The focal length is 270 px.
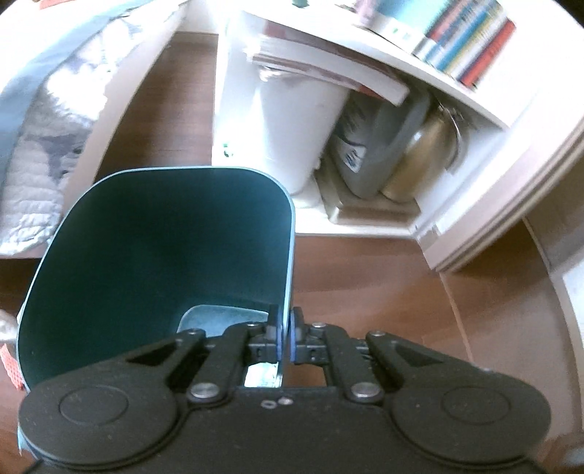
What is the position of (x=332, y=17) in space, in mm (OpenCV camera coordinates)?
(85, -408, 345)

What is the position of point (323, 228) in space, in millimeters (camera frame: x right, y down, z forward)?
(86, -49, 588)

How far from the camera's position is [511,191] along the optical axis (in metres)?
0.410

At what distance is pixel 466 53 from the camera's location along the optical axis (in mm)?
328

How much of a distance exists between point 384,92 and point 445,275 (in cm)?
49.8

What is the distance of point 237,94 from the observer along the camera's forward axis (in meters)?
0.523

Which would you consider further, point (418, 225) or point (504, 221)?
point (418, 225)

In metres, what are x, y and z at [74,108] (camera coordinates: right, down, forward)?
(-0.204, -0.140, 0.183)

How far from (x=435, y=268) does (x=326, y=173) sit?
1.217ft

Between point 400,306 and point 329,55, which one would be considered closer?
point 329,55

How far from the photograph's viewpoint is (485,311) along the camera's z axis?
2.067 feet

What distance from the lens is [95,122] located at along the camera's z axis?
0.208 m

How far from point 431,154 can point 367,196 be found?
0.568 feet

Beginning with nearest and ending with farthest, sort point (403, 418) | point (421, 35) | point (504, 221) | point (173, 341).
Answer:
point (403, 418) → point (173, 341) → point (421, 35) → point (504, 221)

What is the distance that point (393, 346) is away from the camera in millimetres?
81

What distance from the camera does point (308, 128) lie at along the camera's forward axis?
464 mm

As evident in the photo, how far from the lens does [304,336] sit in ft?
0.324

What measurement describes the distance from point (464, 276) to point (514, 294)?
1.075 feet

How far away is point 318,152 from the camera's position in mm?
535

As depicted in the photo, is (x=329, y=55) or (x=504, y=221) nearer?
(x=329, y=55)

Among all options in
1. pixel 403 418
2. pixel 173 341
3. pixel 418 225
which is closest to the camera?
pixel 403 418

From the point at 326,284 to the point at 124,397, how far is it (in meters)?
0.501

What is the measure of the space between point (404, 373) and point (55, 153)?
0.328 m
